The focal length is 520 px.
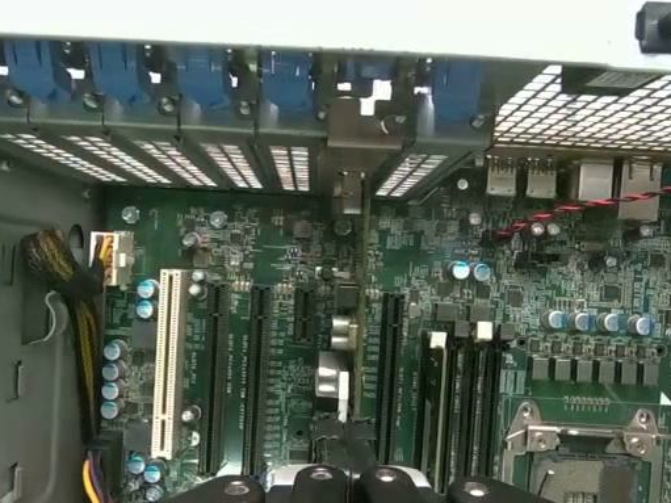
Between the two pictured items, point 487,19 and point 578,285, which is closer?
point 487,19

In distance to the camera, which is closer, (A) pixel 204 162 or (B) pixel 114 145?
(B) pixel 114 145

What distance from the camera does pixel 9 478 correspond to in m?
0.178

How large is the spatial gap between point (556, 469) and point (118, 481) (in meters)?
0.205

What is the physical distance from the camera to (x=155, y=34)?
0.311ft

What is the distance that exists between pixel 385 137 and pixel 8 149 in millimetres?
121

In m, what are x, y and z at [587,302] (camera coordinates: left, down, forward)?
(-0.120, 0.025, 0.249)

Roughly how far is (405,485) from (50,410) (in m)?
0.169

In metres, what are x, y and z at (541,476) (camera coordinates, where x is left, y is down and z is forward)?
(-0.098, 0.107, 0.243)

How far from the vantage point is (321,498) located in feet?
0.317

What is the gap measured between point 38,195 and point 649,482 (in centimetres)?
29.9

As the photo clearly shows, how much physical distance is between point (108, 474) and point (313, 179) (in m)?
0.159

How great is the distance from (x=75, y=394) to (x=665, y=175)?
28.5 centimetres

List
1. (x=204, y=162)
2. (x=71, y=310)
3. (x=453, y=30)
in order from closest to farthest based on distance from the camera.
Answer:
(x=453, y=30)
(x=204, y=162)
(x=71, y=310)

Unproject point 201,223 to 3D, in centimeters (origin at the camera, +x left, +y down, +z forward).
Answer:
(6.4, -1.3, 24.4)

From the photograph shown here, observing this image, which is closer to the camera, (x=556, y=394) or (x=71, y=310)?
(x=71, y=310)

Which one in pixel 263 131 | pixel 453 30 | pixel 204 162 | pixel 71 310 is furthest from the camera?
pixel 71 310

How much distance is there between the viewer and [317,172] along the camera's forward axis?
0.619ft

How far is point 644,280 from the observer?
25.1 cm

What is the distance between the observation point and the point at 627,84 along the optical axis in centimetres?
11.6

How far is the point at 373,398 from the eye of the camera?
0.793 ft

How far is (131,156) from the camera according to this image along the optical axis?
174 mm

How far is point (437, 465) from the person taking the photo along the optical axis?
0.789 ft
